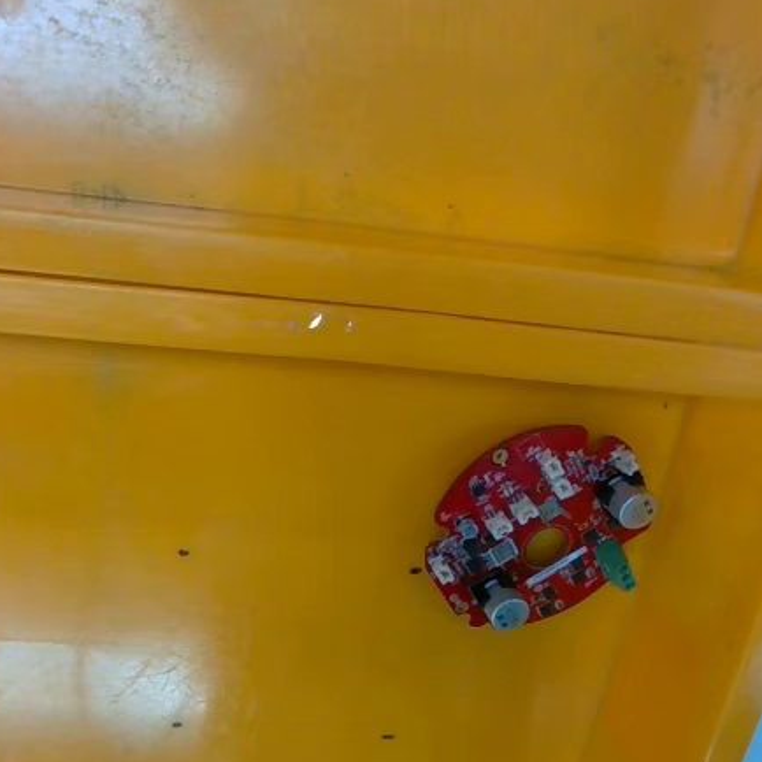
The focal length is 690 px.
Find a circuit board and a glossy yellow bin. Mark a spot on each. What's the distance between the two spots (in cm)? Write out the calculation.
Circuit board: pixel (494, 522), depth ≈ 26.5 cm
Glossy yellow bin: pixel (211, 308), depth ≈ 18.1 cm
Offset in the image plane ≈ 11.3 cm
Depth offset = 26.5 - 18.1 = 8.4 cm
Total distance = sqrt(offset in the image plane^2 + depth offset^2) = sqrt(11.3^2 + 8.4^2) = 14.1 cm
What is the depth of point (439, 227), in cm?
24.1
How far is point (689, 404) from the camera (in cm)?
27.0
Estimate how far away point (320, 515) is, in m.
0.274
